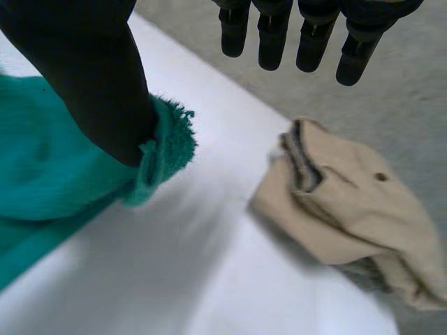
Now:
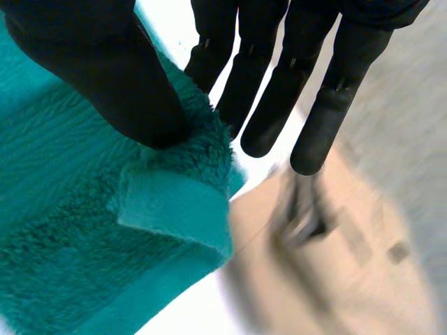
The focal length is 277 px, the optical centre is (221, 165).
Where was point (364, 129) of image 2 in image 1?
[321, 107]
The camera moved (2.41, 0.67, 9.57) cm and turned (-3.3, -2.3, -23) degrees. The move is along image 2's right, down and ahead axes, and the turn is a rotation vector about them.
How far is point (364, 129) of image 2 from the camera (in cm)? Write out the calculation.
Same point in image 1: (321, 107)
Lens distortion: small
Corrected for the turn = (321, 107) rotated by (3.3, 2.3, 23) degrees = (353, 137)
Parallax in x = 353 − 364 = -11 px
Pixels from centre = 353 − 221 = 132 px
Depth = (focal length × move right − pixels from centre × move ahead) / parallax = (277 × 2.41 − 132 × 9.57) / (-11) = (667.57 − 1263.24) / (-11) = -595.67 / (-11) = 54.2 cm
